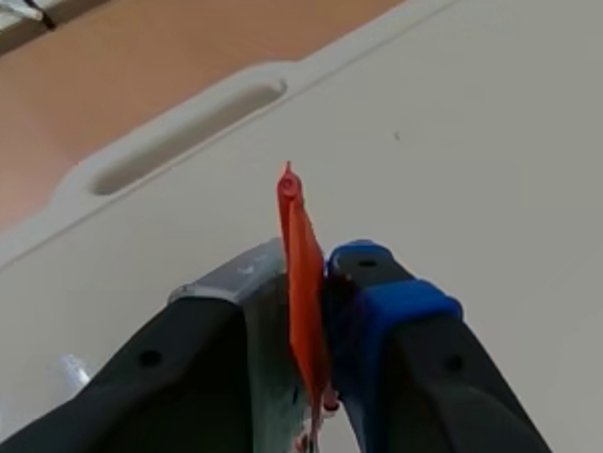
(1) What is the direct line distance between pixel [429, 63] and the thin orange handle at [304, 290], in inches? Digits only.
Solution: 11.2
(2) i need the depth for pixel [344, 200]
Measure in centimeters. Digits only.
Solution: 33.4
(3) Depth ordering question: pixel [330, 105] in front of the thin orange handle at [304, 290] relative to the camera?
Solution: no
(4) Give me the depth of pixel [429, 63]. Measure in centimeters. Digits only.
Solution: 37.5
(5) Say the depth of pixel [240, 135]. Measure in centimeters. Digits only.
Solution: 36.6
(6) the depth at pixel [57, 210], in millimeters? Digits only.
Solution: 356
